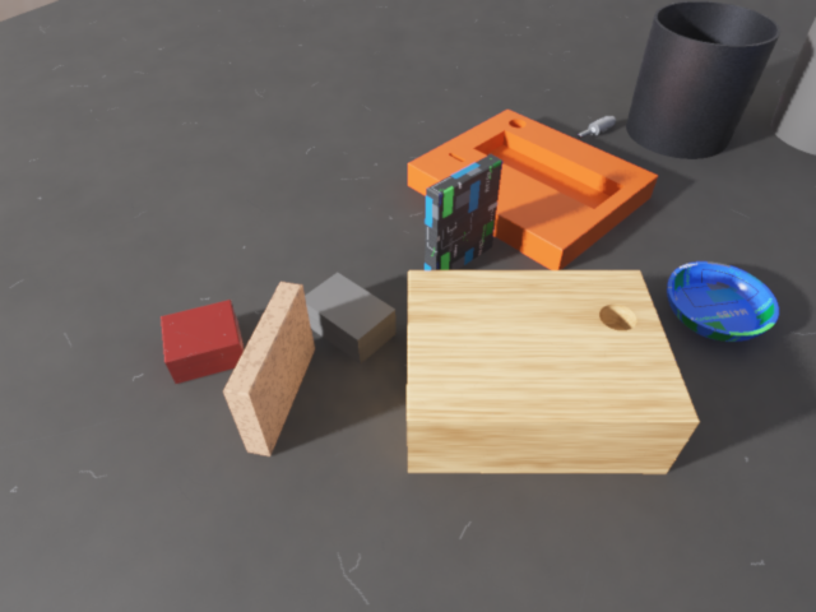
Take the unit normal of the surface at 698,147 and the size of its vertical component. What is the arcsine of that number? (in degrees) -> About 3°.
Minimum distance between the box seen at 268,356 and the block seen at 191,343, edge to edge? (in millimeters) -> About 21 mm.
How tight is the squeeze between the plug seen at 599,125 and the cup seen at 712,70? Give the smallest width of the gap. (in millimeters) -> About 10 mm.
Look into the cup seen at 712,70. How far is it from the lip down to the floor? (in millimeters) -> About 83 mm.
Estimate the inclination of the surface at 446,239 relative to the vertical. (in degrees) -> About 0°.
